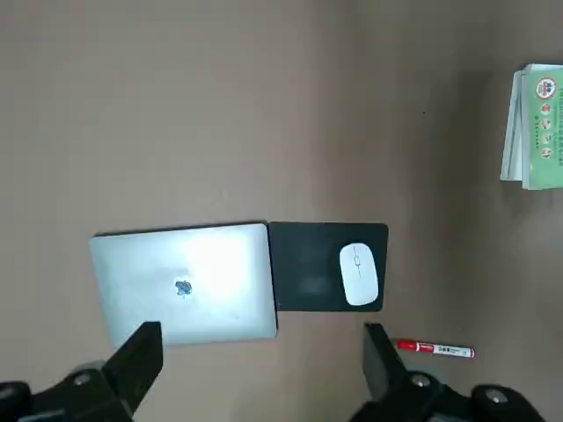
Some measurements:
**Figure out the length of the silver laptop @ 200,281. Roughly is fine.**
30 centimetres.

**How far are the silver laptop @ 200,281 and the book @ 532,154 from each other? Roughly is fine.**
57 centimetres.

